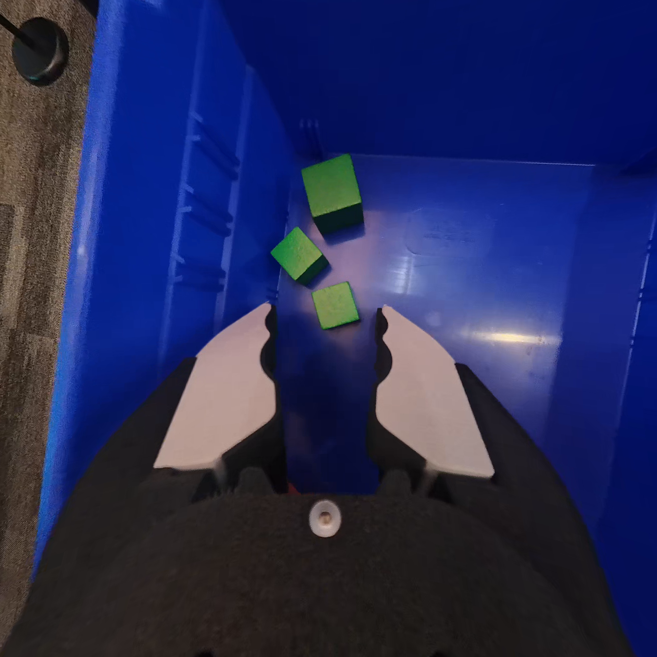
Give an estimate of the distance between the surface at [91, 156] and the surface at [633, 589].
I'd say 9.8 in.
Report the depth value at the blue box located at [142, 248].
Somewhere near 3.2 in.
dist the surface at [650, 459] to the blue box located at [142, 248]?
I get 8.4 in.
